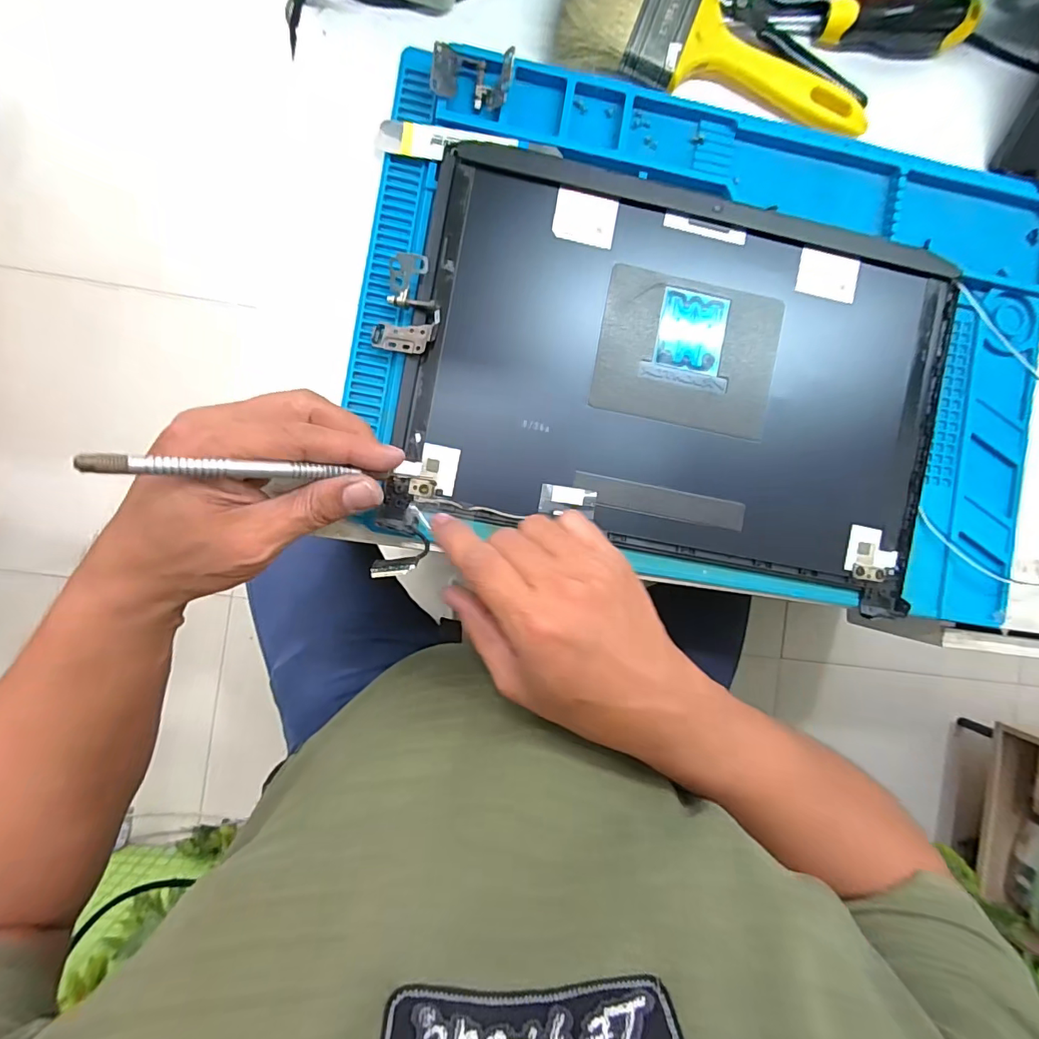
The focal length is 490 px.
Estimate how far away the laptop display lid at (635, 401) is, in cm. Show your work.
Endpoints: (372, 331), (925, 472)
True size ≈ 38.6 cm
Size in pixels = √((925 − 372)² + (472 − 331)²) = 571 px
Depth = focal length × true size ÷ size in pixels = 490 × 38.6 ÷ 571 = 33.1 cm
